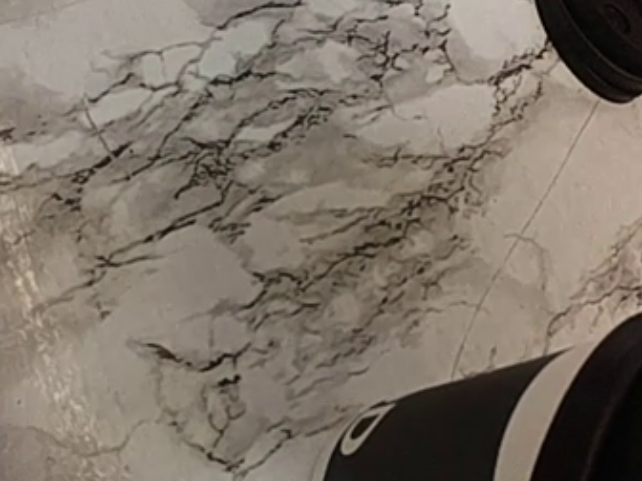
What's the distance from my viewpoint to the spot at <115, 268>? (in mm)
177 mm.
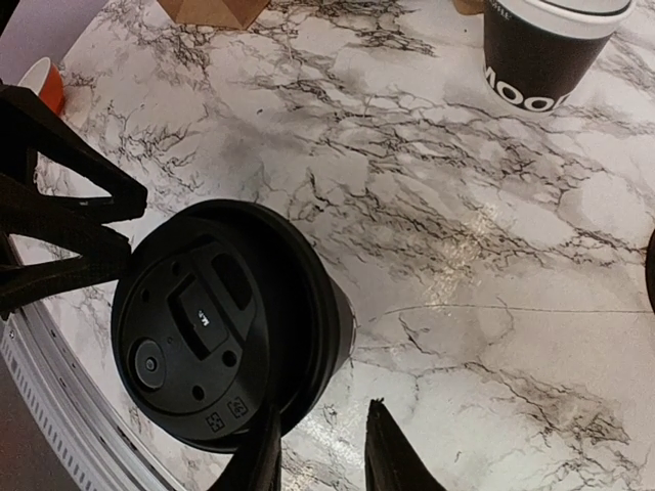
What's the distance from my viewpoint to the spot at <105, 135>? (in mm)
319 mm.
